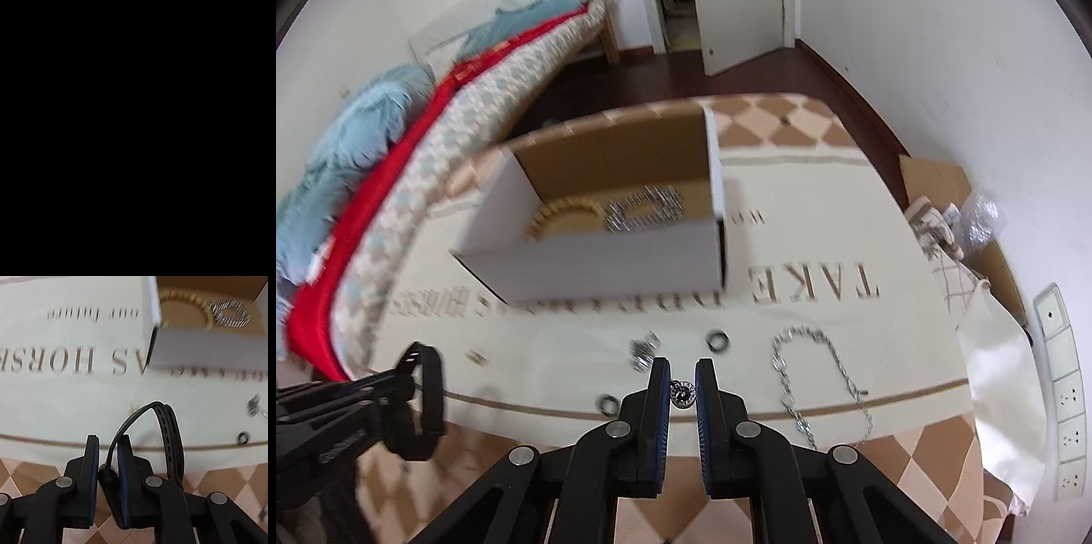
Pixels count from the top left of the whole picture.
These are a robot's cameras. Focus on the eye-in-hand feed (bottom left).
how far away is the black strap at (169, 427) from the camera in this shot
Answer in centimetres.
Close to 12.7 cm.
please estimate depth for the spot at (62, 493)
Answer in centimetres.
The depth is 7.4 cm.
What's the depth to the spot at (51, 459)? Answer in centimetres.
The depth is 18.7 cm.
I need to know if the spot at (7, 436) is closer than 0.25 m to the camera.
Yes
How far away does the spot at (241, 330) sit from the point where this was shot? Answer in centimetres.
23.4 cm or so.
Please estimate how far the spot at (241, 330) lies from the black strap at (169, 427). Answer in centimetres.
Around 19.6 cm, point to point.
